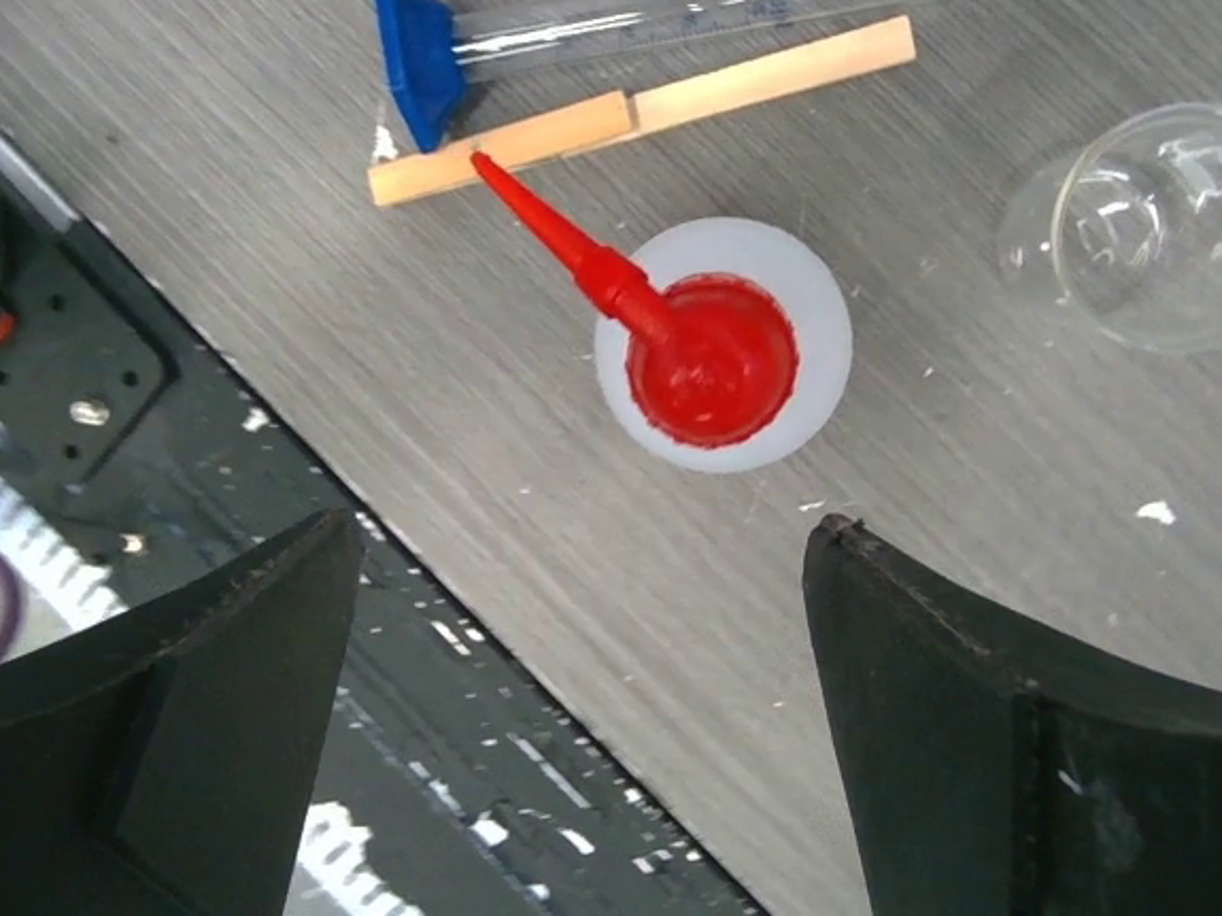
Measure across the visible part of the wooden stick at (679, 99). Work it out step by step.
Real size ≈ 17.3 cm
Endpoints: (372, 186), (912, 34)
Size in pixels = √((912 − 372)² + (186 − 34)²) = 561 px
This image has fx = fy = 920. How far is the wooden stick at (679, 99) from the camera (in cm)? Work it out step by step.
Depth = focal length × real size ÷ size in pixels = 920 × 17.3 ÷ 561 = 28.4 cm
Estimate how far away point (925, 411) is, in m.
0.295
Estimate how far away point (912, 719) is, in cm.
9.8
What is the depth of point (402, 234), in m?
0.320
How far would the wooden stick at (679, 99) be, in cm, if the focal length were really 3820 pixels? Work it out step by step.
Depth = focal length × real size ÷ size in pixels = 3820 × 17.3 ÷ 561 = 117.8 cm
